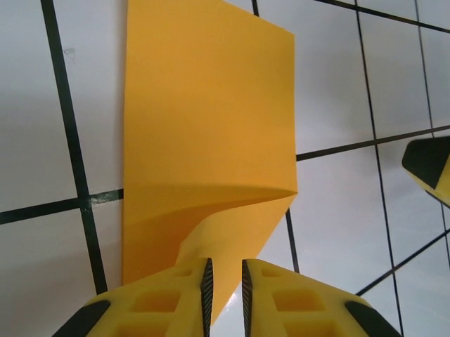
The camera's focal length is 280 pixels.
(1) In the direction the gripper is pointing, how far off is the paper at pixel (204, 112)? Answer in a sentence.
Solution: Moving straight along its axis, the tool tip reaches the level of the paper at pixel (204, 112) after 0.061m.
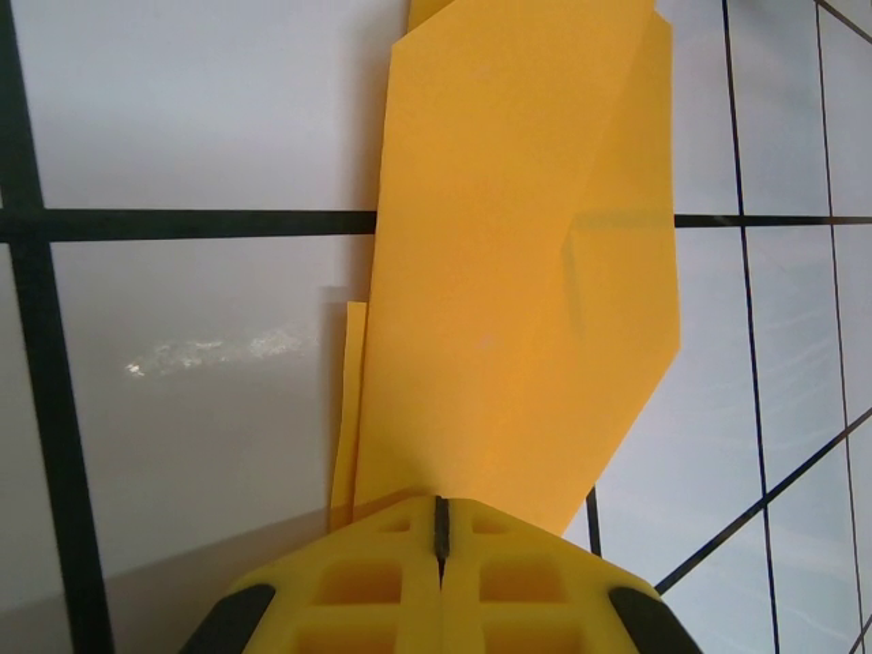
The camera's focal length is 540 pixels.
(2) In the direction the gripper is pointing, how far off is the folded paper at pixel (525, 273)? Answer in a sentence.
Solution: Moving straight along its axis, the tool tip reaches the level of the folded paper at pixel (525, 273) after 0.037m.
